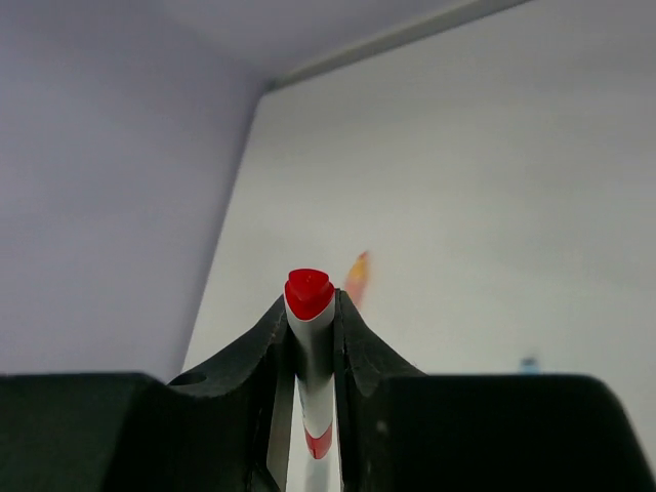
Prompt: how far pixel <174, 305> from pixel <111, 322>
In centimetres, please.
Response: approximately 10.3 centimetres

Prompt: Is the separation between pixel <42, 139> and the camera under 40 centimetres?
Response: nope

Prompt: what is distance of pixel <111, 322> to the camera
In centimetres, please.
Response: approximately 65.2 centimetres

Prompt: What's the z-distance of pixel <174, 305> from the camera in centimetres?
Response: approximately 71.4 centimetres

